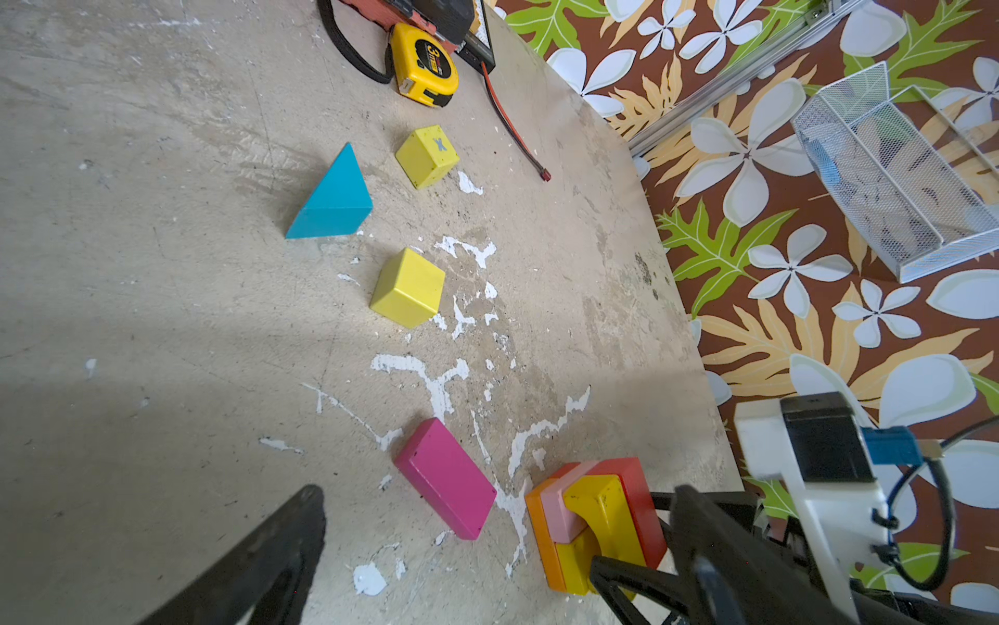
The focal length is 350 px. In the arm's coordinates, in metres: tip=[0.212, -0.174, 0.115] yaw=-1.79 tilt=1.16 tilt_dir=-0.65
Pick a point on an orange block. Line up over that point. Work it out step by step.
Orange block: pixel (539, 529)
Where the gripper would land: (331, 518)
Gap right in the image ≈ 0.140 m
Gap up in the image ≈ -0.007 m
Image right, in the arm's axes = (cos(yaw), sin(yaw)) = (cos(-1.79), sin(-1.79)) = (-0.217, -0.976)
Image up, in the arm's axes = (-sin(yaw), cos(yaw)) = (0.976, -0.217)
Move = gap right × image right + gap up × image up = 0.140 × (-0.217, -0.976) + (-0.007) × (0.976, -0.217) = (-0.037, -0.135) m
New position = tip + move = (0.212, -0.174) + (-0.037, -0.135) = (0.175, -0.309) m
Distance to move = √((-0.037)² + (-0.135)²) = 0.140 m
Lined up before the move (within 0.02 m)? 0.140 ≥ 0.02, so no
